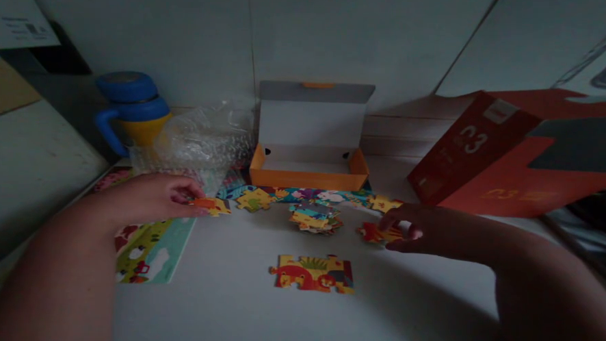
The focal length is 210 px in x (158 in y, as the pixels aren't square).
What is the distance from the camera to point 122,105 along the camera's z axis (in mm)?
387

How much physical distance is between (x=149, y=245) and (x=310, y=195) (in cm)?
29.9

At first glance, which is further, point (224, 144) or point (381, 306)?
point (224, 144)

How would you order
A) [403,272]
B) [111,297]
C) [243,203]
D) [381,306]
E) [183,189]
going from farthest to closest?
1. [243,203]
2. [183,189]
3. [403,272]
4. [381,306]
5. [111,297]

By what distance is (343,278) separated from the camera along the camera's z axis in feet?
0.900

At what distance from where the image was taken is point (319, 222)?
30.9cm

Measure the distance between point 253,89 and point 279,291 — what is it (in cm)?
47.1

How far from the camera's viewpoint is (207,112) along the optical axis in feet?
1.262

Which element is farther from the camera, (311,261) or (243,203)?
(243,203)

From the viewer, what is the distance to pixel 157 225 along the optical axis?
0.319 meters

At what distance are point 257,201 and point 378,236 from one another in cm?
22.3

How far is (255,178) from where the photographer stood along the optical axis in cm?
40.1

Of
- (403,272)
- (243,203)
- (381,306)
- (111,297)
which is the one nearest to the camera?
(111,297)

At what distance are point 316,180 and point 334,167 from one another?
0.392 feet

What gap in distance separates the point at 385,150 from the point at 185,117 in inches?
17.97

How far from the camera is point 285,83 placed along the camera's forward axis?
16.77 inches

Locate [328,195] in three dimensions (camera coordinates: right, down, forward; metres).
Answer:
(0.050, 0.067, 0.421)

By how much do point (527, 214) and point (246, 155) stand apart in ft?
1.802

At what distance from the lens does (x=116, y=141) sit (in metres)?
0.381

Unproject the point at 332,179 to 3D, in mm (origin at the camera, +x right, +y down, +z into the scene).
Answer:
(54, 25, 411)

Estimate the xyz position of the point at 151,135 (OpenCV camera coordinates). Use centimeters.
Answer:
(-30.9, -9.5, 41.9)

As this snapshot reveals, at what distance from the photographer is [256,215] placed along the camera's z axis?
0.358 meters

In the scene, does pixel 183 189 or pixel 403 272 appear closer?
pixel 403 272
